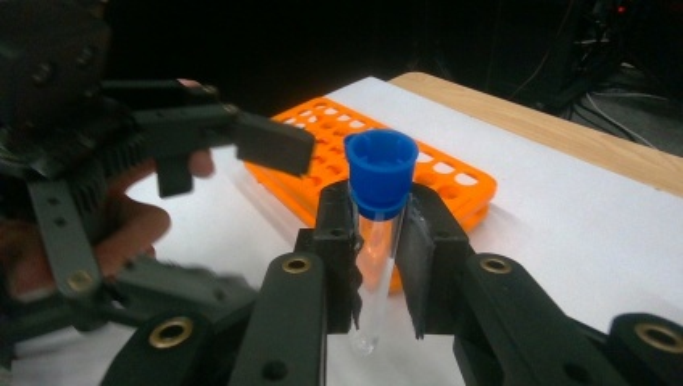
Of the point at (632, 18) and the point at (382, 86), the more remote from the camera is the point at (632, 18).
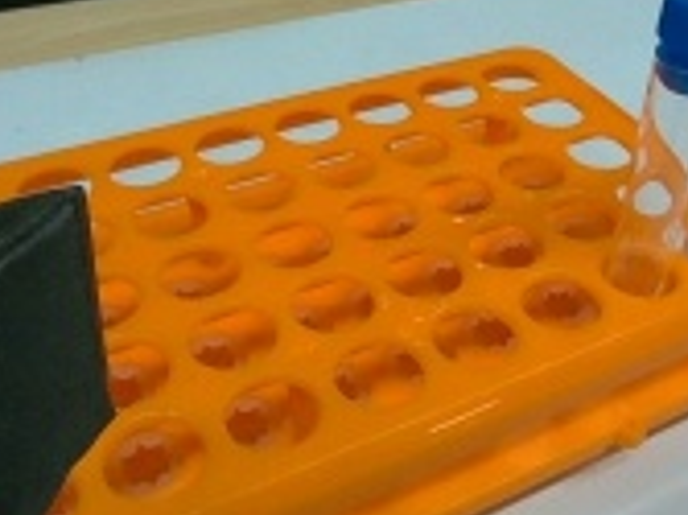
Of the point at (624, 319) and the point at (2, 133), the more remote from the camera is the point at (2, 133).
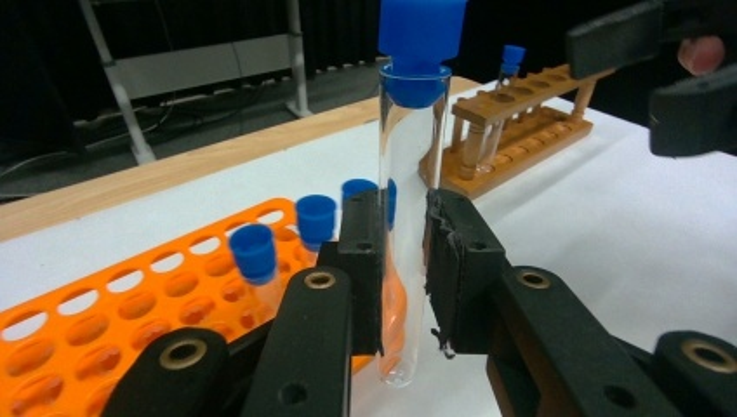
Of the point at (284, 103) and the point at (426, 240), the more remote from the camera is the point at (284, 103).
